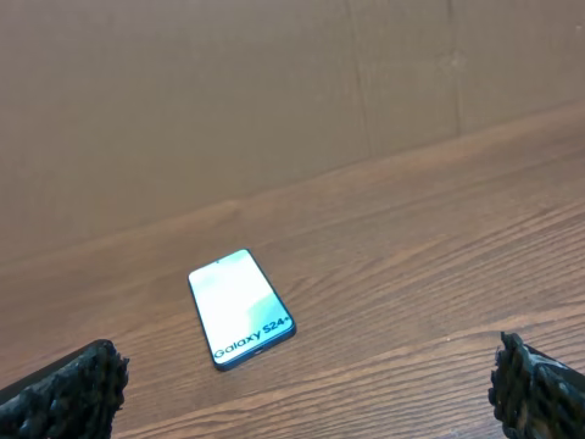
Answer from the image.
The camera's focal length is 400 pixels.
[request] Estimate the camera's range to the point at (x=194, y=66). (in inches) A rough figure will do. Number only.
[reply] 22
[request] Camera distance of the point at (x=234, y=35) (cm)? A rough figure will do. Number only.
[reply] 54
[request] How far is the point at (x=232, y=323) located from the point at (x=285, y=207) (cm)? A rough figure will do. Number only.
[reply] 23
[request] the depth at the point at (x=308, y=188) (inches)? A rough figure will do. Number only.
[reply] 23
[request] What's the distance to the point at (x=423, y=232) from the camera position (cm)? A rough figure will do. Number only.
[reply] 42
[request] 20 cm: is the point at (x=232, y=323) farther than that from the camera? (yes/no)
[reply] Yes.
